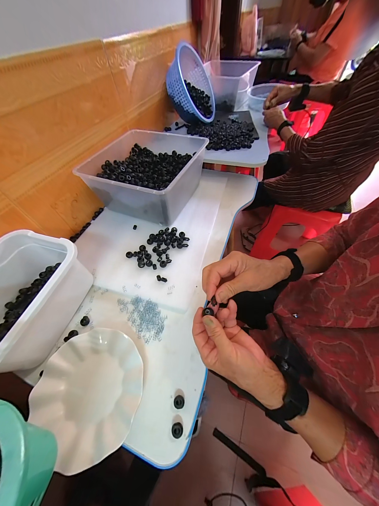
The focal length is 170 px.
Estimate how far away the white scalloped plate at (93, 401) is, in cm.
30.5
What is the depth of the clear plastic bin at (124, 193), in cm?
56.1
